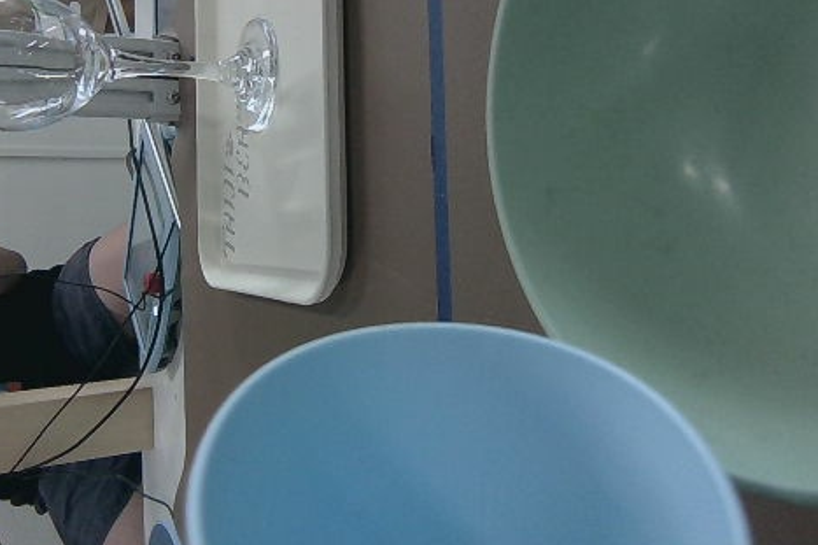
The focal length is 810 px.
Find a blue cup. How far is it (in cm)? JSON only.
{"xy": [396, 454], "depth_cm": 16.5}
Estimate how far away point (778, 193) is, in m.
0.181
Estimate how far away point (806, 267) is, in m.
0.176
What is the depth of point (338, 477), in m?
0.161
